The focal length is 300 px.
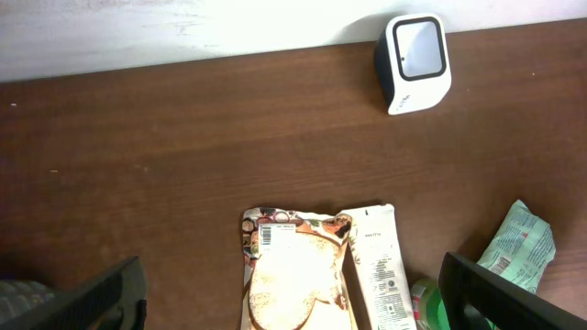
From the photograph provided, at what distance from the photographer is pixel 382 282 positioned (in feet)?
1.252

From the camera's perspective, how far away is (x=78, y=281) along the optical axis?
0.385 metres

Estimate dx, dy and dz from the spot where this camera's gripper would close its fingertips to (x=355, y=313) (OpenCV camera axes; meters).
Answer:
(0.077, 0.154, 0.282)

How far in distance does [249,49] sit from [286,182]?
0.228 metres

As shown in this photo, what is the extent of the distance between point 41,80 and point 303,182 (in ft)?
1.433

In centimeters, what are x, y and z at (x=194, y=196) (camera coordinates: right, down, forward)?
(-14.3, 4.4, 42.4)

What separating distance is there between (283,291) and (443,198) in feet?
0.889

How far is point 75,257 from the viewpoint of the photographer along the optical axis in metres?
0.392

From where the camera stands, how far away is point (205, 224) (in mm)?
415

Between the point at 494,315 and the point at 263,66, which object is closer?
the point at 494,315

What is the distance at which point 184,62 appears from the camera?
48.1 cm

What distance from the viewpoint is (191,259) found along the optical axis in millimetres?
401

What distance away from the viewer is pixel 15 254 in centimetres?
38.8

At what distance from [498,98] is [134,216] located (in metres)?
0.604

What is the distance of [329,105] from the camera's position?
47.6 cm

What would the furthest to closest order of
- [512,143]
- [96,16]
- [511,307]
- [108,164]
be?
1. [512,143]
2. [108,164]
3. [96,16]
4. [511,307]

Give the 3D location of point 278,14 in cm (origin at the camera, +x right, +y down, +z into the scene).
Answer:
(-2.4, -21.6, 42.2)

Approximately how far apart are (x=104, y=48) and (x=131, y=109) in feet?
0.303

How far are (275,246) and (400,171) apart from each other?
8.60 inches

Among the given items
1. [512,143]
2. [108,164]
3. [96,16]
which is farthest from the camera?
[512,143]

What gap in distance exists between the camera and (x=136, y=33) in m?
0.412

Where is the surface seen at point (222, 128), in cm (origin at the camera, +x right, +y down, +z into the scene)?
(-11.1, -5.6, 45.4)

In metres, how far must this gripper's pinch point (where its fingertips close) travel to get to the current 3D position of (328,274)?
0.313

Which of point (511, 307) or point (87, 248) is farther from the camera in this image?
point (87, 248)

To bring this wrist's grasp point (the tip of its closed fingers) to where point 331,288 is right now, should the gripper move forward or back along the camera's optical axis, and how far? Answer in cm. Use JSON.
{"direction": "forward", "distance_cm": 28.7}

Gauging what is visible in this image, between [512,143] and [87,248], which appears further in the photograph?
[512,143]

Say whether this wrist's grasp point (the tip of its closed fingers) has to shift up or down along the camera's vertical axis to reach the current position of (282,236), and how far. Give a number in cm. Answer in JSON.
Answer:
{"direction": "down", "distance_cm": 6.1}
